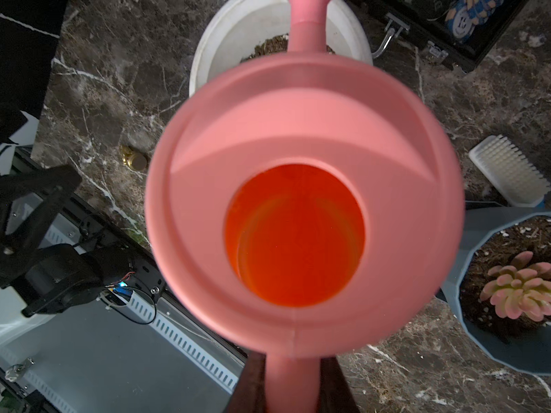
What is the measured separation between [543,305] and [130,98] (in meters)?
0.609

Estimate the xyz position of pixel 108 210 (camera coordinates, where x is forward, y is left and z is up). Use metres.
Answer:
(0.472, 0.325, -0.008)

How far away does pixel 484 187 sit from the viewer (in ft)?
0.938

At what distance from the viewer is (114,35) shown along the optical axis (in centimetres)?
41.6

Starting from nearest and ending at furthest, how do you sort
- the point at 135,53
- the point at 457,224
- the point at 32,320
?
the point at 457,224 → the point at 32,320 → the point at 135,53

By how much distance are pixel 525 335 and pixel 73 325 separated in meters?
0.794

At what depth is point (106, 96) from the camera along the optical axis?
0.438m

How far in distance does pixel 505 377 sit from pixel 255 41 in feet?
1.694

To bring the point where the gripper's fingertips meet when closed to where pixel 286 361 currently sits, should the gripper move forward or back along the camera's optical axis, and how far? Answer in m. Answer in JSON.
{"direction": "back", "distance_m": 0.038}

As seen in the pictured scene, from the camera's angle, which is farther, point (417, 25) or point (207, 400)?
point (207, 400)

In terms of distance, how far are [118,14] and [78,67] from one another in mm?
120

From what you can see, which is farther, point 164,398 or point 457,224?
point 164,398

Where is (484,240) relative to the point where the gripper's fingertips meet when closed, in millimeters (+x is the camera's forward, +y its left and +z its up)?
(93, -173, 26)

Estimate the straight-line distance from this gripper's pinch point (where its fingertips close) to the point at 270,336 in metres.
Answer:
0.048

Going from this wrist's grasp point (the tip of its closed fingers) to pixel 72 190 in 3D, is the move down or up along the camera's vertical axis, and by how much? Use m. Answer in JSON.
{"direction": "up", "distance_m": 0.064}

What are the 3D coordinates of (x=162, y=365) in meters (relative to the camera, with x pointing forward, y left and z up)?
(0.483, 0.232, -0.305)

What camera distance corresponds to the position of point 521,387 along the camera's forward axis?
0.986 ft

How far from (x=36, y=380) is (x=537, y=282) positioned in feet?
3.287

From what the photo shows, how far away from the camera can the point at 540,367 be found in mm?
193

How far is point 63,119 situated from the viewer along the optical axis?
473mm

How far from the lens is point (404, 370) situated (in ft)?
1.131

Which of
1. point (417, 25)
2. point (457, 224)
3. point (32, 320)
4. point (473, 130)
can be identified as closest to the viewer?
point (457, 224)

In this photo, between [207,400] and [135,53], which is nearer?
[135,53]

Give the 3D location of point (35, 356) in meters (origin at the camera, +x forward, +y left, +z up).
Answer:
(0.598, 0.590, -0.346)

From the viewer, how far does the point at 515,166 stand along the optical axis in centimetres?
24.9

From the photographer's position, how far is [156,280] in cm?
45.1

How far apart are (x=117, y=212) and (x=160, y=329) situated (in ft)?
0.757
